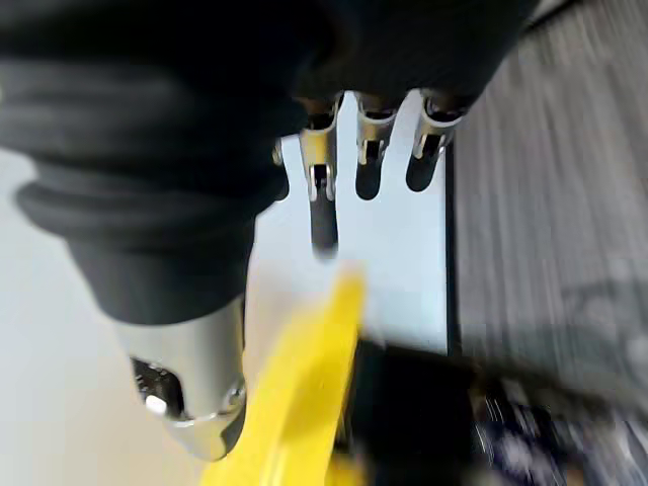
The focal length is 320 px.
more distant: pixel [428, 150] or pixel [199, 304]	pixel [428, 150]
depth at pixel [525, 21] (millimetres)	65
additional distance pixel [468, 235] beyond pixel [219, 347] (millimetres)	584
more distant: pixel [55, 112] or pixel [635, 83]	pixel [635, 83]
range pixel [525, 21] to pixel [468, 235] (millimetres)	657
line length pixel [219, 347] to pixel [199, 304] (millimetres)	13
